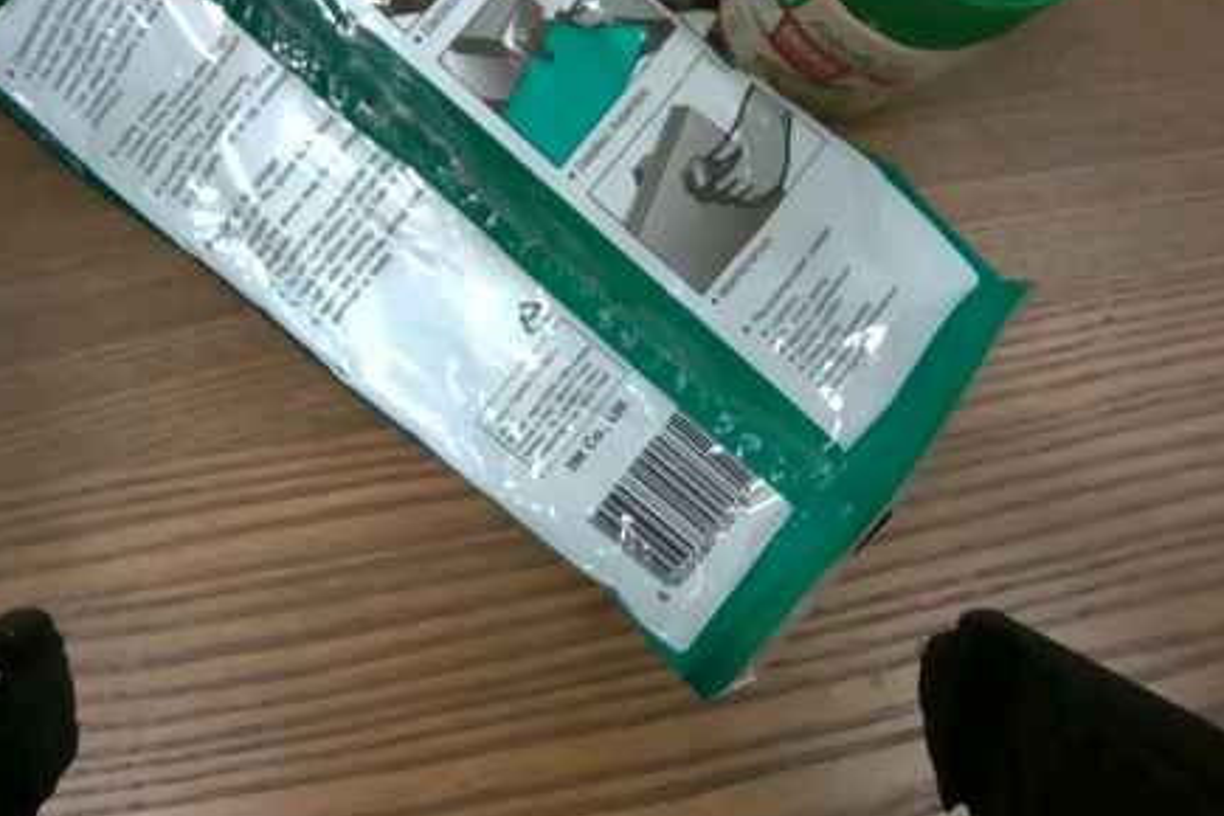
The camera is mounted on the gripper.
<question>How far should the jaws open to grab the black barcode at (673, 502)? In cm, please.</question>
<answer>About 3.6 cm.</answer>
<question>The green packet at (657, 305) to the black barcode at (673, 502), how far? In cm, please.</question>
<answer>approx 5.0 cm</answer>
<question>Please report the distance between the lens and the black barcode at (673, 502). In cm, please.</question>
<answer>23.1 cm, roughly.</answer>
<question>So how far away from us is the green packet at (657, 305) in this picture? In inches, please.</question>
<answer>Depth: 8.8 in.</answer>
